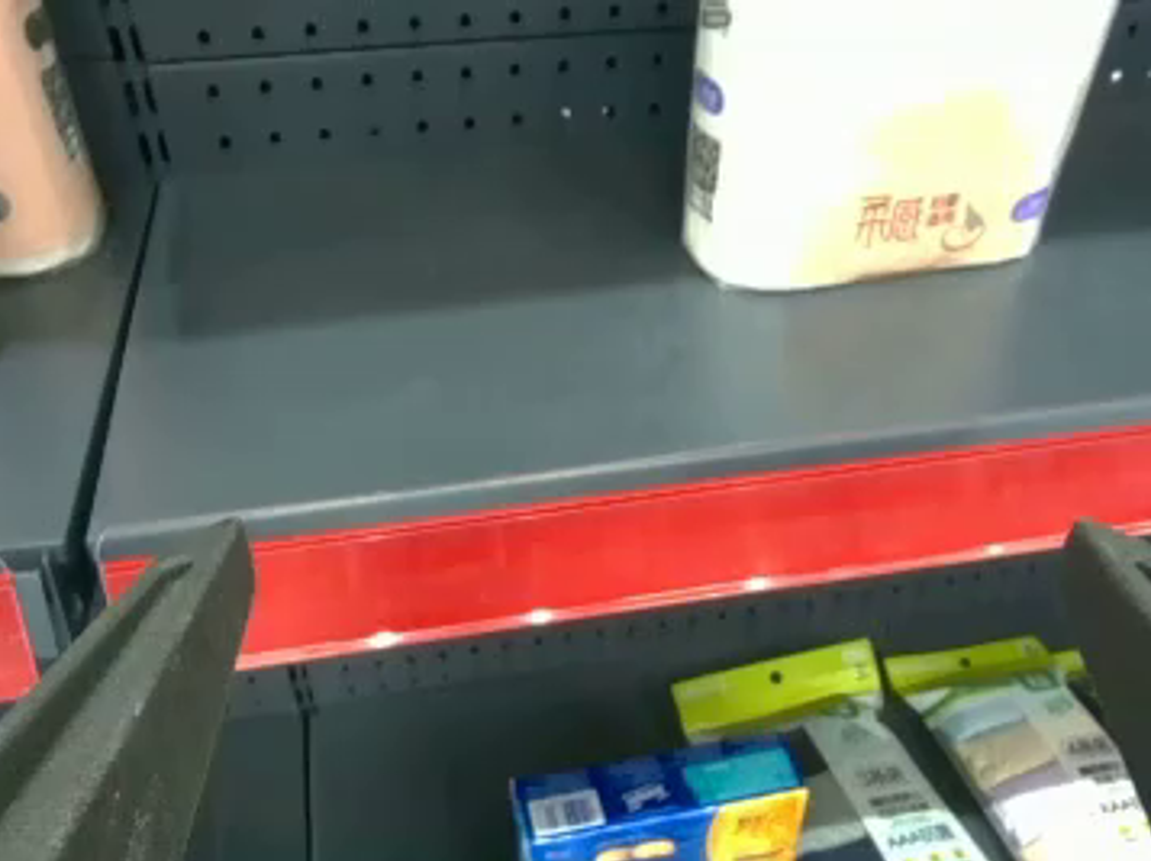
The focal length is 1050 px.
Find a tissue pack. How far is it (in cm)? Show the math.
Location: (875, 146)
Opposite edges: (688, 146), (1068, 146)
Size in the image = 1068 - 688 = 380 px
Physical size: about 15.9 cm
Distance from the camera = focal length * physical size / size in the image = 1050 * 15.9 / 380 = 43.9 cm
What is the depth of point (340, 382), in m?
0.392
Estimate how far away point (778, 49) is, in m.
0.374
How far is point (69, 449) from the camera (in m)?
0.369
